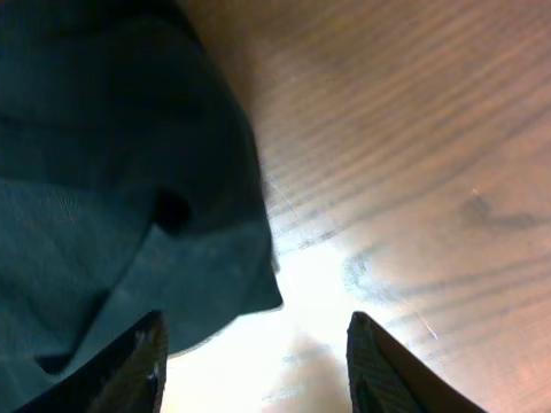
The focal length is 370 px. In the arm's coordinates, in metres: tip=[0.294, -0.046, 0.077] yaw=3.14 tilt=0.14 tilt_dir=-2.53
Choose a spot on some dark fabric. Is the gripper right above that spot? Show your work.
Dark fabric: at (82, 217)
Spot straight below the gripper: (239, 223)
Offset right in the image ≈ -0.069 m
Offset up in the image ≈ 0.005 m
Image right, in the arm's axes = (cos(yaw), sin(yaw)) = (cos(3.14), sin(3.14)) = (-1.000, 0.002)
Image up, in the arm's axes = (-sin(yaw), cos(yaw)) = (-0.002, -1.000)
Move = offset right * image right + offset up * image up = -0.069 * (-1.000, 0.002) + 0.005 * (-0.002, -1.000) = (0.069, -0.005) m
Target = tip + move = (0.294, -0.046) + (0.069, -0.005) = (0.363, -0.051) m
Length of the move = sqrt(0.069^2 + (-0.005)^2) = 0.069 m
Lined up (within 0.02 m)? 0.069 >= 0.02, so no
